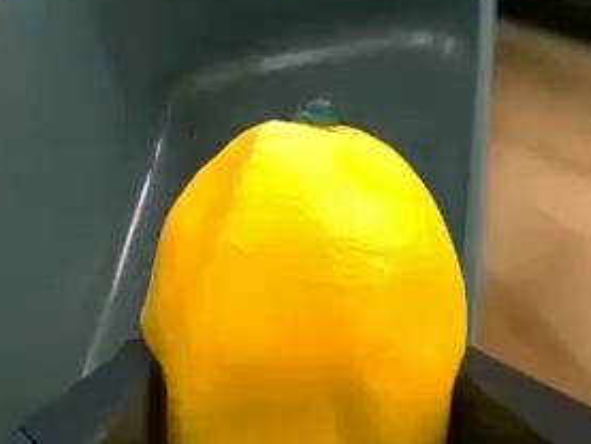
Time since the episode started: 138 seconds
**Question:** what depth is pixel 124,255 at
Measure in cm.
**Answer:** 23.1 centimeters

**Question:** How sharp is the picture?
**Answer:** Soft and somewhat blurry

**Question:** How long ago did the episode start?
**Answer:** The episode started 138 seconds ago.

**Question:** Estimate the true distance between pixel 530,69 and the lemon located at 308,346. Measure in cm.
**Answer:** 15.9 centimeters

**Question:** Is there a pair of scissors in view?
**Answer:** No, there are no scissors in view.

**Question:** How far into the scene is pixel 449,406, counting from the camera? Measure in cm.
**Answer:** 9.3 centimeters

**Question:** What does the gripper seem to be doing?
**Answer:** It seems to be picking up or putting down a yellow object at a grey container.

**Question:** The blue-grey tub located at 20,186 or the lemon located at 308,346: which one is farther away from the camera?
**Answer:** the blue-grey tub

